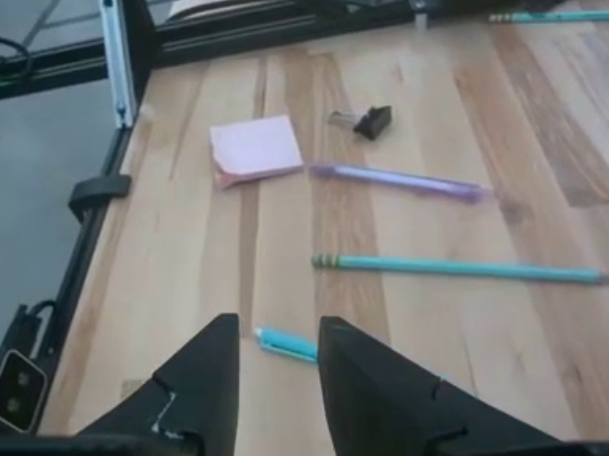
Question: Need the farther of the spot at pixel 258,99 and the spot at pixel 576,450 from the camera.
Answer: It's the spot at pixel 258,99.

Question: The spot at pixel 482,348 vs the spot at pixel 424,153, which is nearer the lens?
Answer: The spot at pixel 482,348 is the nearer one.

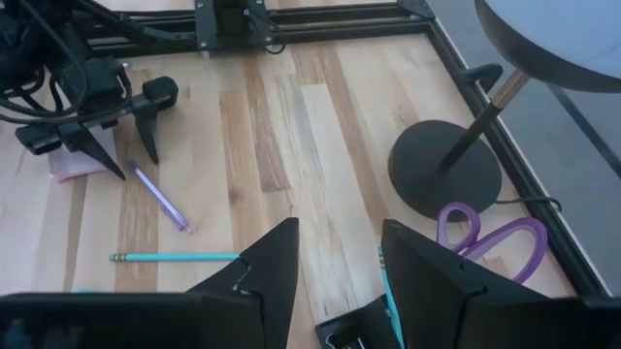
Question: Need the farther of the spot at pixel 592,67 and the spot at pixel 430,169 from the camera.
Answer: It's the spot at pixel 430,169.

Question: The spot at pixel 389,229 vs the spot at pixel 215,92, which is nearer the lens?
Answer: The spot at pixel 389,229 is the nearer one.

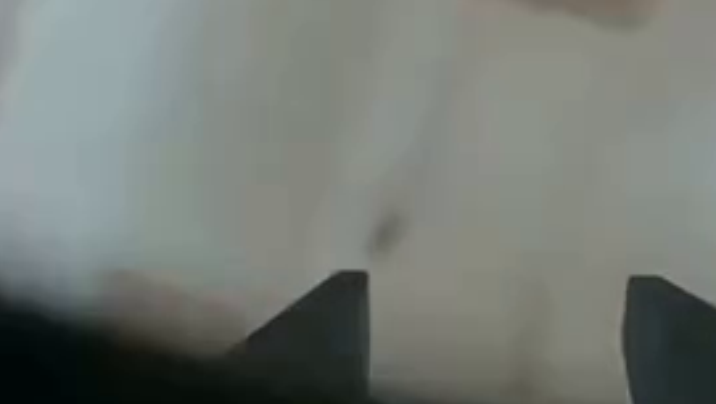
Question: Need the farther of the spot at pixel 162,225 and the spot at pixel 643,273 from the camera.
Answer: It's the spot at pixel 162,225.

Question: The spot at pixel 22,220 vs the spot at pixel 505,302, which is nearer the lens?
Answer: The spot at pixel 505,302 is the nearer one.

